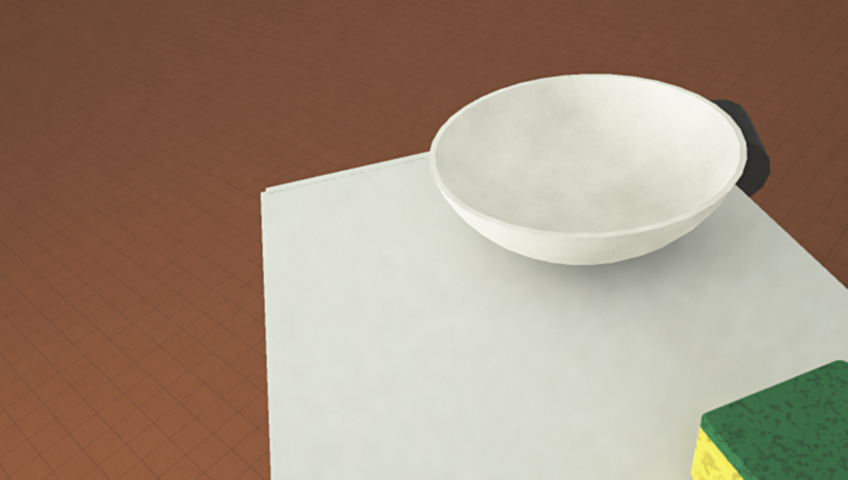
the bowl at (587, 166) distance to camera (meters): 0.41
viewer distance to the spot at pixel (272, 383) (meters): 0.31
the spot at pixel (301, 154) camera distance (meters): 1.73
